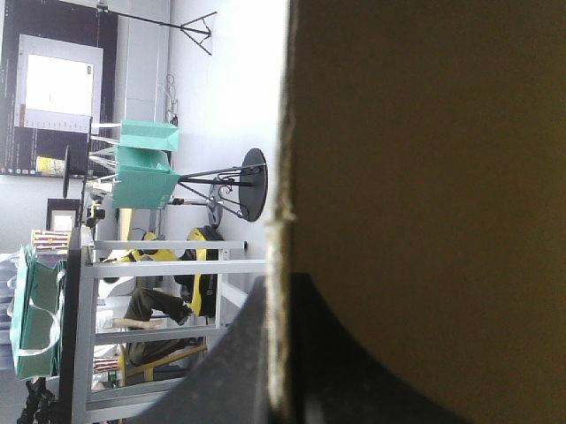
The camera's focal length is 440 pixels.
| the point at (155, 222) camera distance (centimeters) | 455 |
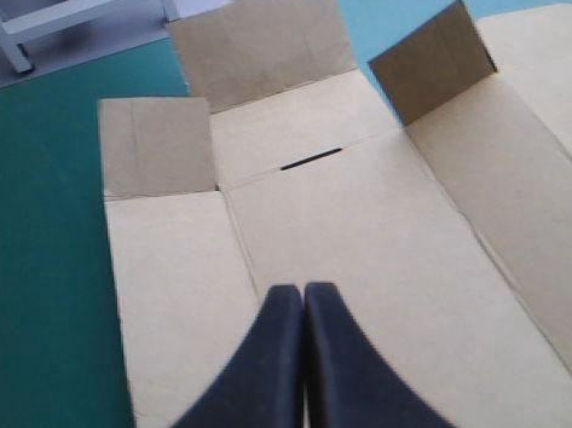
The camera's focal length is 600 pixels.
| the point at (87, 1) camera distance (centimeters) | 214 |
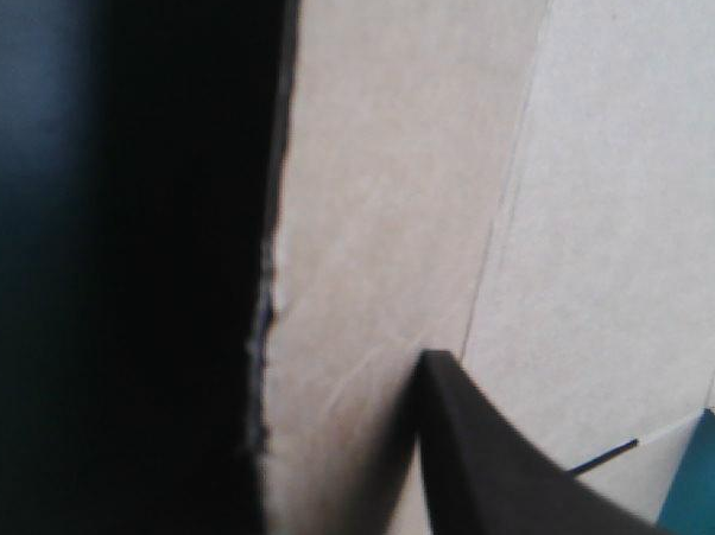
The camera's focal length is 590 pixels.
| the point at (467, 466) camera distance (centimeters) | 8 |
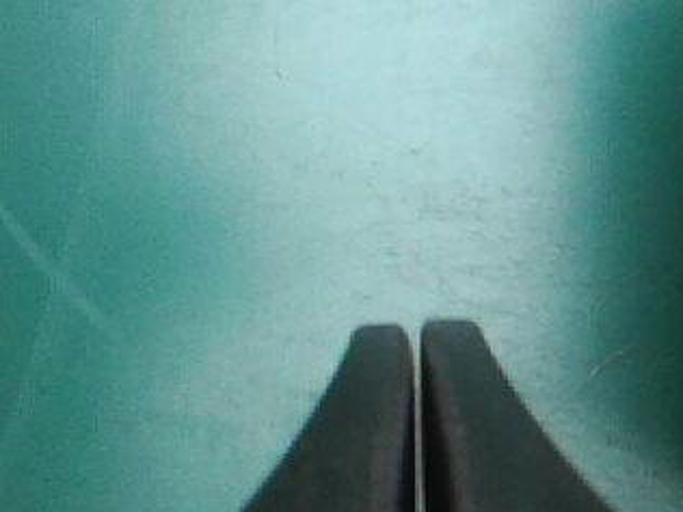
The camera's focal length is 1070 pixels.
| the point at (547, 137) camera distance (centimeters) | 27 |
